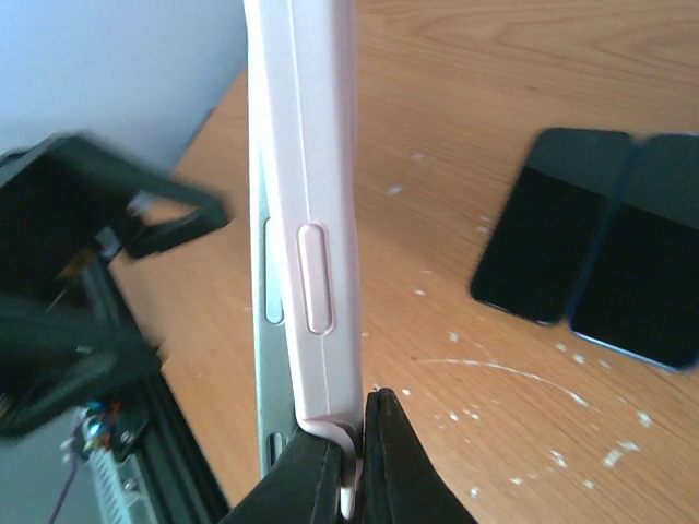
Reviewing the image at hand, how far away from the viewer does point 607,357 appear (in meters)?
0.26

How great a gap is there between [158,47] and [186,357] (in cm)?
49.6

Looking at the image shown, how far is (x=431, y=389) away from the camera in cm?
31.6

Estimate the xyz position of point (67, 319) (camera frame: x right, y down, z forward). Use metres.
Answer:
(-0.088, 0.018, 0.131)

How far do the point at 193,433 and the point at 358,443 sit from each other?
429 mm

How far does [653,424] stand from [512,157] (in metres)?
0.21

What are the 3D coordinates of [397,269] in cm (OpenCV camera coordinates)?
(4.2, 0.8, 37.3)

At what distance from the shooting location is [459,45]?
16.89 inches

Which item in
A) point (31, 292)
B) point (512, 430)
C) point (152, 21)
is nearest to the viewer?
point (31, 292)

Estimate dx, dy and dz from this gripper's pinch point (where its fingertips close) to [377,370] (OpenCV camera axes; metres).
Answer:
(0.021, 0.057, 0.252)

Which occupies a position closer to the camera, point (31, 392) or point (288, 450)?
point (288, 450)

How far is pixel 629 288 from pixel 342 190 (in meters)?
0.27

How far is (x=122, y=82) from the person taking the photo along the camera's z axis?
26.10 inches

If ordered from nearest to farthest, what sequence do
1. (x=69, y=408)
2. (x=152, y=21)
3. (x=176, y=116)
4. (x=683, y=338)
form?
(x=69, y=408) → (x=683, y=338) → (x=152, y=21) → (x=176, y=116)

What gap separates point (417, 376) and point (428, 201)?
0.15 m

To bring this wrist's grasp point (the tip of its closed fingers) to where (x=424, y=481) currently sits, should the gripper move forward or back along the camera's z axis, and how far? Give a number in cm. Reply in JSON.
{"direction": "back", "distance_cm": 3.7}

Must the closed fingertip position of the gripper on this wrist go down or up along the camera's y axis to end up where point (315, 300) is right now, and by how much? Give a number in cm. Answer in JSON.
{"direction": "up", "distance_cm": 2.6}

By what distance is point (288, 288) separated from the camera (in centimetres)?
6.3

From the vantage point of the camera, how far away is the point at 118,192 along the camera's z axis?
19.7 cm

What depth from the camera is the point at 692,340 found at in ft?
0.77

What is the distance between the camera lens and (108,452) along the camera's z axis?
50.6cm

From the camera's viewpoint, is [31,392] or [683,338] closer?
[31,392]

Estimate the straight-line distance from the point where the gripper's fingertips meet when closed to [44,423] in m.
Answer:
0.13

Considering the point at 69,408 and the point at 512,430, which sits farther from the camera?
the point at 512,430

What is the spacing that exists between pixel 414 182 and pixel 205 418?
318 mm

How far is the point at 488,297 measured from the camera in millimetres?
311

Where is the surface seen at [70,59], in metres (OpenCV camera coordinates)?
(-0.404, -0.291, 0.612)
